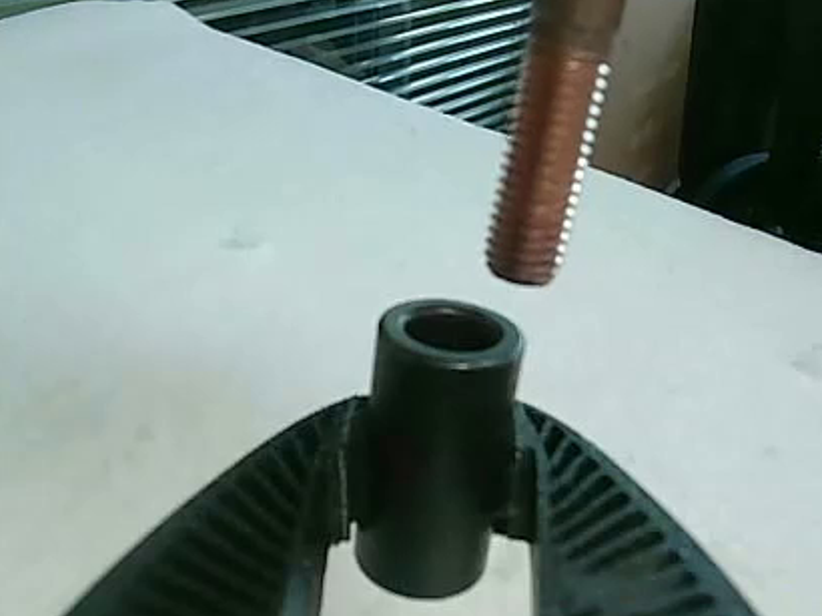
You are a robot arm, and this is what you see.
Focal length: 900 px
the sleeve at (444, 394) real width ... 2 cm.
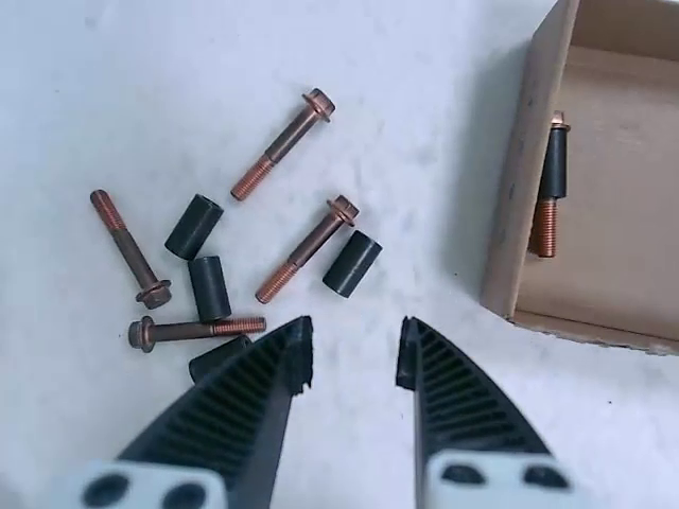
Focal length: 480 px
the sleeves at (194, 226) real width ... 2 cm.
